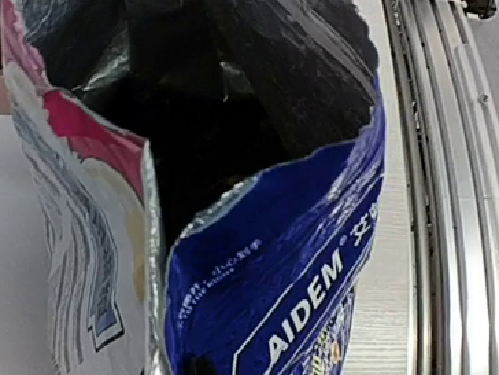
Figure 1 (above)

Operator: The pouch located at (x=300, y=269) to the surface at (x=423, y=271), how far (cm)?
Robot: Around 34.2cm.
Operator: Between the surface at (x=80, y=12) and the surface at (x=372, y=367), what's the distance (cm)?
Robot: Around 34.7cm.
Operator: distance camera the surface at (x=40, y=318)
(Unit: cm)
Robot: Around 37.1cm.
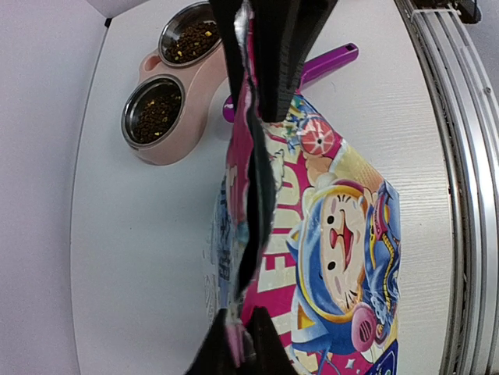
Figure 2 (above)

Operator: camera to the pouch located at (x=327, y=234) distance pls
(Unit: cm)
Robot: Around 14.0cm.
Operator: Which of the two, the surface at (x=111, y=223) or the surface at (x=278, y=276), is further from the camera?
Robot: The surface at (x=111, y=223).
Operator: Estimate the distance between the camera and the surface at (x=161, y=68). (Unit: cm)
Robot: Around 42.1cm.
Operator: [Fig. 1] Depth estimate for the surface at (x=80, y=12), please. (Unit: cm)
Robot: Around 17.5cm.
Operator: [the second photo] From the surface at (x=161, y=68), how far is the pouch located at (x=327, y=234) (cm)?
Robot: Around 40.9cm.
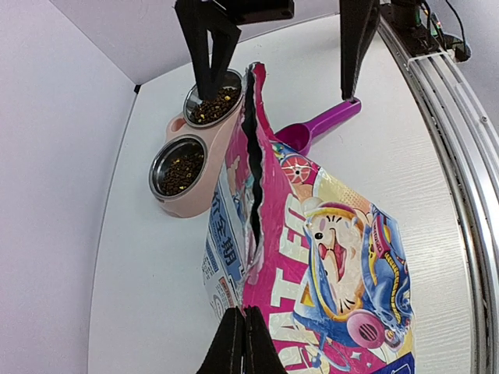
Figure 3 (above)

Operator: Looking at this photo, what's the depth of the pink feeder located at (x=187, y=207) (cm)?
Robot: Around 45.6cm.
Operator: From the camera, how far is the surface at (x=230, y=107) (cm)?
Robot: Around 48.5cm.
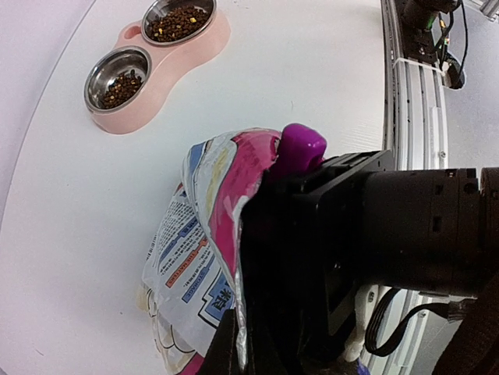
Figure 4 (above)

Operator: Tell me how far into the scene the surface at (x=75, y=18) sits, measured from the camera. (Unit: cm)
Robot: Around 50.6cm.
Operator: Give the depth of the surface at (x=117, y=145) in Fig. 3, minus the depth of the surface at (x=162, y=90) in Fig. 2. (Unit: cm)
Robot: 27.5cm.
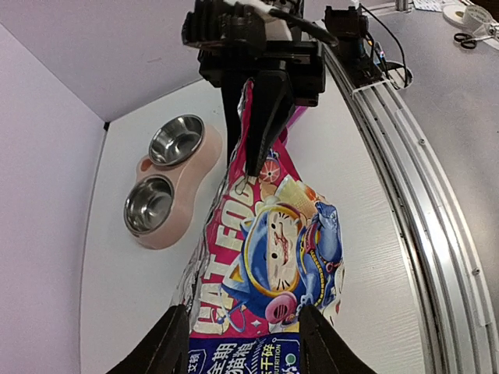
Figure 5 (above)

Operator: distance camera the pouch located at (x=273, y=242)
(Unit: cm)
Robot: Around 22.1cm.
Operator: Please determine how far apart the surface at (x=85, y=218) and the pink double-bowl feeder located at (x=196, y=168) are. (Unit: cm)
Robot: Around 39.6cm.
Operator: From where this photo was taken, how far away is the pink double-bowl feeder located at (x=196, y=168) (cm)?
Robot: Around 53.7cm.
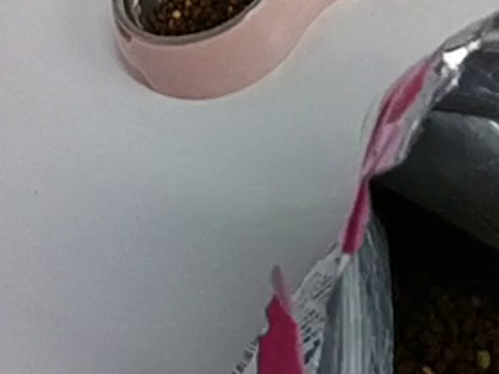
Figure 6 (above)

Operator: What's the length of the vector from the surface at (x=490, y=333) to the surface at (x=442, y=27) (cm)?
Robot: Around 26.4cm.
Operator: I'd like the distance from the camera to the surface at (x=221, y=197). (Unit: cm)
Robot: Around 42.5cm.
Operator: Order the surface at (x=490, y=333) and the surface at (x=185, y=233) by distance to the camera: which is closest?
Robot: The surface at (x=490, y=333).
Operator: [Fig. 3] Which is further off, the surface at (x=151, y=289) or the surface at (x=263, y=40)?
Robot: The surface at (x=263, y=40).
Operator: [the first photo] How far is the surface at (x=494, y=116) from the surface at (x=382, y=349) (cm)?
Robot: Around 28.8cm.
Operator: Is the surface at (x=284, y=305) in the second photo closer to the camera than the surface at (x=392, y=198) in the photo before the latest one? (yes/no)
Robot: Yes.
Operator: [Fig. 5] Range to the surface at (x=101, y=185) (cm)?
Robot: Around 69.0cm.
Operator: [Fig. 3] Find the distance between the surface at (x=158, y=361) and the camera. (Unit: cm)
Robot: Around 37.8cm.
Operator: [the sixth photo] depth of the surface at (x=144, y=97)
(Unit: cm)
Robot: Around 47.5cm.
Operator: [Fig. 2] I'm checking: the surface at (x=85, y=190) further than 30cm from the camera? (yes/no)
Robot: Yes.
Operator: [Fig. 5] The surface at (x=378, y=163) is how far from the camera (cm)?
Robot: Around 42.9cm.
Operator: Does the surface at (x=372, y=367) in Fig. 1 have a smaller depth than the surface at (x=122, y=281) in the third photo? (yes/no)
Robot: Yes.
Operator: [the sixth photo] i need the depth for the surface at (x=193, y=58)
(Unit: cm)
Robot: Around 42.8cm.
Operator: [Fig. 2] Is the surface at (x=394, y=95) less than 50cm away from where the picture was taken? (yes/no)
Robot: Yes.
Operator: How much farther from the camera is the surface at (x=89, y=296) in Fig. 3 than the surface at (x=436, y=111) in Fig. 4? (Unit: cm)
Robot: 17.0cm.
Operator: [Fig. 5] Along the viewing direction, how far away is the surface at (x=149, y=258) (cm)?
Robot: Around 51.5cm.
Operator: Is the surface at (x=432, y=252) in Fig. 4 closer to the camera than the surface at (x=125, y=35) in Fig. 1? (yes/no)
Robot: Yes.
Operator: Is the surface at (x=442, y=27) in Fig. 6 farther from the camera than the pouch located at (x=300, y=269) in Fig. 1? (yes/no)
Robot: Yes.
